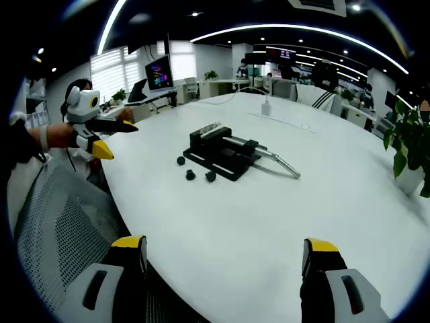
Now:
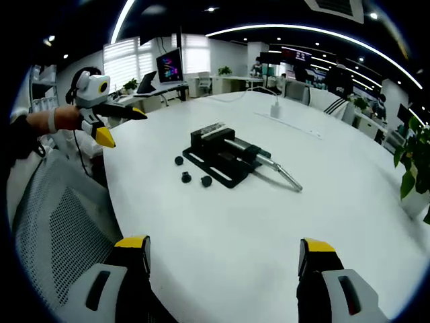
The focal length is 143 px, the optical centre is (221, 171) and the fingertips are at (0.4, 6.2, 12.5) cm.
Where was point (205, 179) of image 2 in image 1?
[209, 175]
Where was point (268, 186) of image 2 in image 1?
[268, 176]
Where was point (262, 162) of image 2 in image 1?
[261, 154]
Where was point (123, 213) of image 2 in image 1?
[130, 214]
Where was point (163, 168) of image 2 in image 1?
[165, 169]
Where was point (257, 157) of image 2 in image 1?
[256, 150]
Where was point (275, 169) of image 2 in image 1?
[274, 160]
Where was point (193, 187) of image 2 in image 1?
[198, 183]
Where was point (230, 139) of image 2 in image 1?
[228, 137]
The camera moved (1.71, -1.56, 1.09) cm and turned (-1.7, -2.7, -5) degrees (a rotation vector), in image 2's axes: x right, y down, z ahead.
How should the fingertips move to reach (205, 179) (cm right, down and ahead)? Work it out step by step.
In image 1: (209, 175)
Lens distortion: small
With the camera's turn undone = (209, 175) rotated by (1.7, 2.7, 5) degrees = (216, 170)
Disparity in x = 216 − 205 = 11 px
Pixels from centre = 216 − 221 = -5 px
Depth = (focal length × move right − pixels from centre × move ahead) ÷ disparity = (143 × 1.71 − (-5) × 1.09) ÷ 11 = (244.53 − (-5.45)) ÷ 11 = 249.98 ÷ 11 = 22.7 cm
Right of the camera = (x − centre x) × depth ÷ focal length = (205 − 221) × 22.7 ÷ 143 = -2.5 cm
Down from the camera = (y − centre y) × depth ÷ focal length = (179 − 171) × 22.7 ÷ 143 = 1.3 cm
From the fingertips = (right, down, depth) − fingertips = (-2.5, 1.3, 22.7) − (0.4, 6.2, 12.5) = (-2.9, -4.9, 10.2) cm
Would the fingertips close on that exact spot? no
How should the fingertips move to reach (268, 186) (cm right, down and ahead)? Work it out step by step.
In image 1: (268, 176)
Lens distortion: small
With the camera's turn undone = (268, 176) rotated by (1.7, 2.7, 5) degrees = (275, 176)
Disparity in y = 176 − 186 = -10 px
Pixels from centre = 176 − 171 = 5 px
Depth = (focal length × move down − pixels from centre × move ahead) ÷ disparity = (143 × (-1.56) − 5 × 1.09) ÷ (-10) = (-223.08 − 5.45) ÷ (-10) = -228.53 ÷ (-10) = 22.9 cm
Right of the camera ≈ 7.8 cm
Down from the camera ≈ 2.5 cm
From the fingertips = (right, down, depth) − fingertips = (7.8, 2.5, 22.9) − (0.4, 6.2, 12.5) = (7.4, -3.7, 10.4) cm
Would the fingertips close on that exact spot? no
